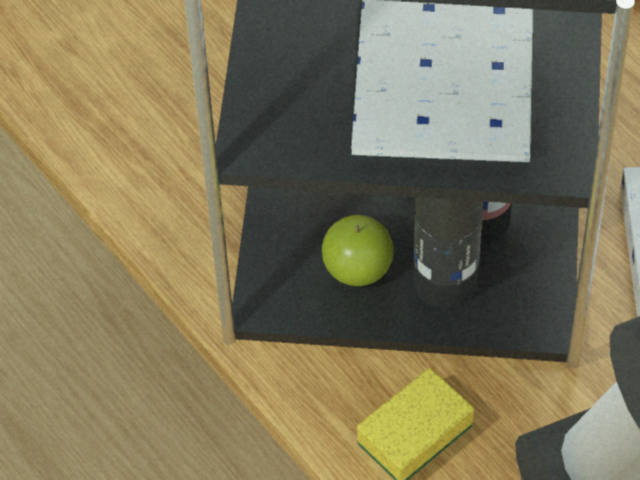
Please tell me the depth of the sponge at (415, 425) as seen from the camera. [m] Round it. 2.0 m
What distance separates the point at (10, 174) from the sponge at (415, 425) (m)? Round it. 1.1 m
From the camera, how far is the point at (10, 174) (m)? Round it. 3.0 m
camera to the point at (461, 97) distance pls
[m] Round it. 1.9 m
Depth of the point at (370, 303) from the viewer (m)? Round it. 2.1 m
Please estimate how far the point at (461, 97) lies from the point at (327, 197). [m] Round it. 0.3 m
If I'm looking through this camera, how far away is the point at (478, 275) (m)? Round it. 2.1 m
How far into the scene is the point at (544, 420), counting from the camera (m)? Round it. 2.0 m
